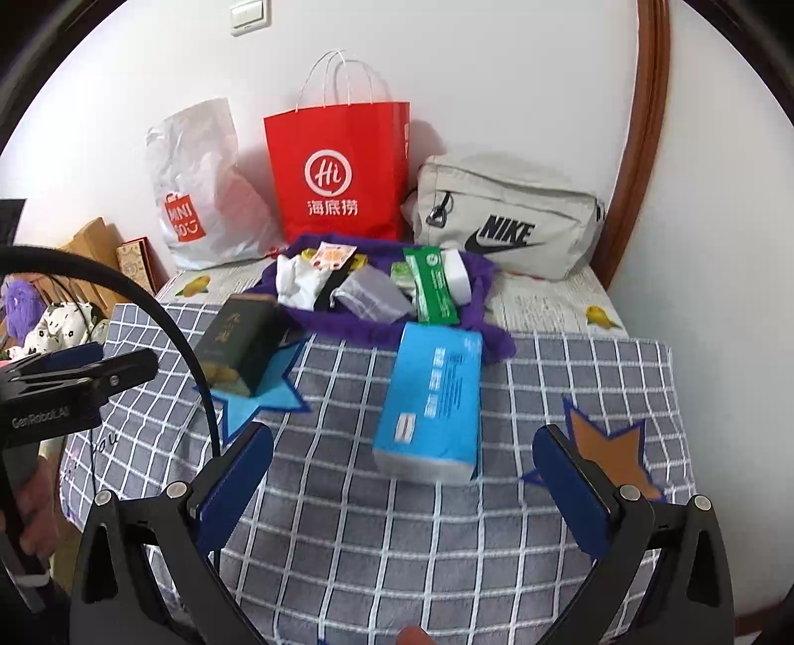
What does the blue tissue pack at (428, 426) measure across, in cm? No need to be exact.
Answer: About 9 centimeters.
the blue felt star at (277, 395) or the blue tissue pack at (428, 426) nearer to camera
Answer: the blue tissue pack
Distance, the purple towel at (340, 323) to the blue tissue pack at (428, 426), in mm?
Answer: I'd say 183 millimeters.
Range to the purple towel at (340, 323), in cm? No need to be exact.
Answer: About 37 centimeters.
